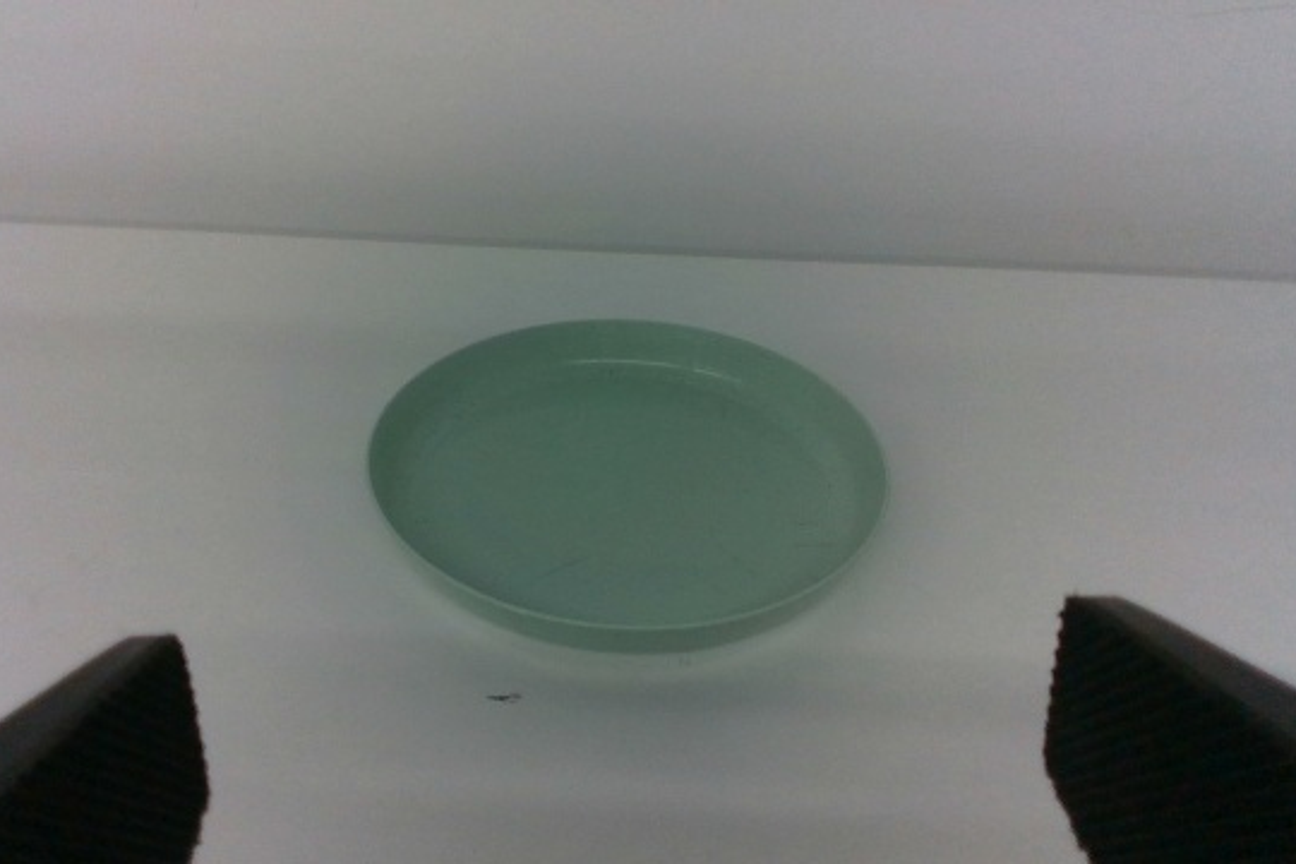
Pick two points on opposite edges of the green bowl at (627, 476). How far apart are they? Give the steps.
Real span ≈ 18.9 cm
Opposite edges: (373, 485), (884, 485)
Span in the image = 884 − 373 = 511 px
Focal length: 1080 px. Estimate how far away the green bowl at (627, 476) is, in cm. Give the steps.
Distance from the camera = focal length × real span ÷ span in the image = 1080 × 18.9 ÷ 511 = 39.9 cm
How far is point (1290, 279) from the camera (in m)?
0.624
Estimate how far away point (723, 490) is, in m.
0.412
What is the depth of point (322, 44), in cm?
57.4
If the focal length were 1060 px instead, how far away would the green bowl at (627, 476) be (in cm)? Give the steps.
Distance from the camera = focal length × real span ÷ span in the image = 1060 × 18.9 ÷ 511 = 39.2 cm
